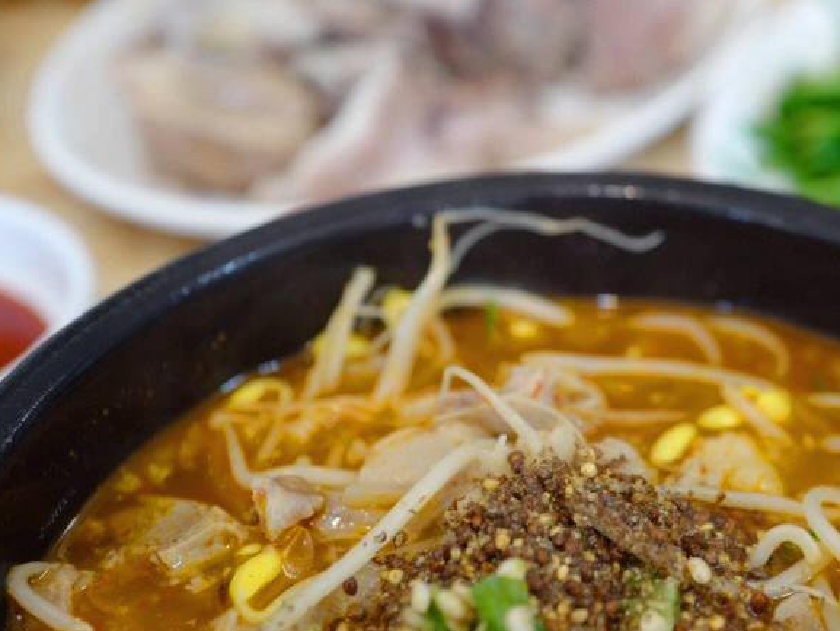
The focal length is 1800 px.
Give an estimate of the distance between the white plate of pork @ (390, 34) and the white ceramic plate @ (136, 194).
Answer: 9.1 cm.
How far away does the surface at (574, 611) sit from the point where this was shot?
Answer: 29.9 cm.
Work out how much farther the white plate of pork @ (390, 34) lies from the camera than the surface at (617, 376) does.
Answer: 13.1 cm.
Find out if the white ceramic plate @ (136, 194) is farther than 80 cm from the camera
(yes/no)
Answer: No.
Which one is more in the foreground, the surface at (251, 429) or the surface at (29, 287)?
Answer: The surface at (251, 429).
